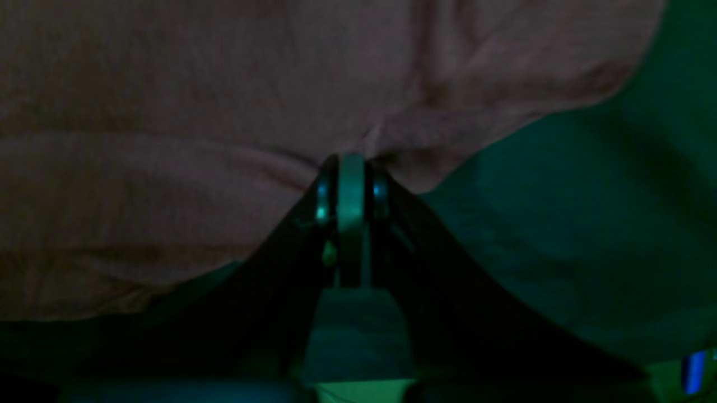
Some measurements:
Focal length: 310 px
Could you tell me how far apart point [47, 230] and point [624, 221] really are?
Close to 340 mm.
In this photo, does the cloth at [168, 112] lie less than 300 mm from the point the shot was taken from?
yes
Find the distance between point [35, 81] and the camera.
Maybe 156 mm.
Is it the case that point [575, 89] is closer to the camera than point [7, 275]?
yes
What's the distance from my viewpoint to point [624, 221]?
Estimated at 161 mm.
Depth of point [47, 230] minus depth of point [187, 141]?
Roughly 30 mm farther from the camera.
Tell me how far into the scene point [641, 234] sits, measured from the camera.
Roughly 163 mm from the viewpoint.
